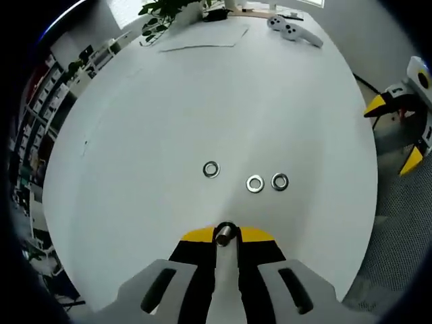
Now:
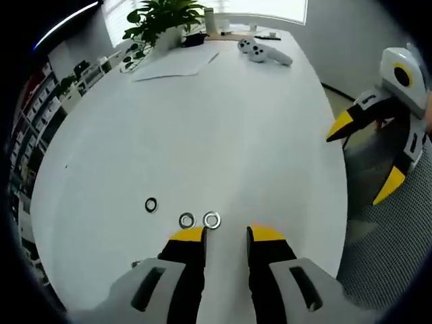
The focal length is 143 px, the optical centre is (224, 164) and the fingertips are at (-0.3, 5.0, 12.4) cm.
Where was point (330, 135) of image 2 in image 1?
[367, 111]
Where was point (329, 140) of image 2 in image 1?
[366, 115]
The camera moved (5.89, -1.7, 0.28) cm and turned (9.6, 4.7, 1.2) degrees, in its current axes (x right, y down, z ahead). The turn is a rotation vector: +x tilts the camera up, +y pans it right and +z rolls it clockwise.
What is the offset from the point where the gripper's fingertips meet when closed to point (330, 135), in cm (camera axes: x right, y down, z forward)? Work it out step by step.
In image 1: (367, 111)
Lens distortion: too large to triangulate
Depth ≈ 14.5 cm
Right of the camera ≈ 13.8 cm
Down from the camera ≈ -3.8 cm
Offset = (right, down, depth) − fingertips = (13.8, -3.8, 14.5) − (-0.3, 5.0, 12.4) = (14.1, -8.8, 2.1) cm
Between the fingers? no
